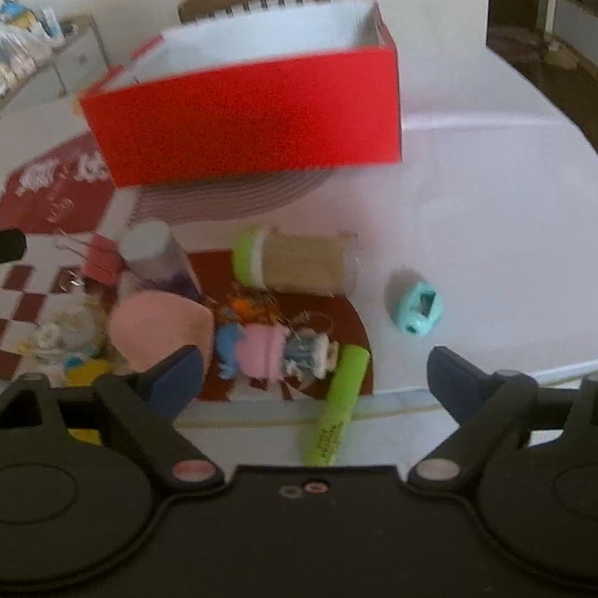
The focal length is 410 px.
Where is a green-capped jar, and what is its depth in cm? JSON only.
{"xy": [297, 260], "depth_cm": 26.6}
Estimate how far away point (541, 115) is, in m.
0.412
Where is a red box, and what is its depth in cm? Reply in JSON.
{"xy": [248, 120], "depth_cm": 32.2}
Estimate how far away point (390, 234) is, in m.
0.323
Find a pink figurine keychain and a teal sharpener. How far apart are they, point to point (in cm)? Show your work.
Pink figurine keychain: pixel (271, 349), depth ≈ 23.9 cm
Teal sharpener: pixel (417, 305), depth ≈ 25.9 cm
Gap in the image plane ≈ 9.5 cm
Depth gap = 25.9 - 23.9 = 2.0 cm
Distance = √(gap in the image plane² + depth gap²) = √(9.5² + 2.0²) = 9.7 cm
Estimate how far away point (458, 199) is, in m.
0.340
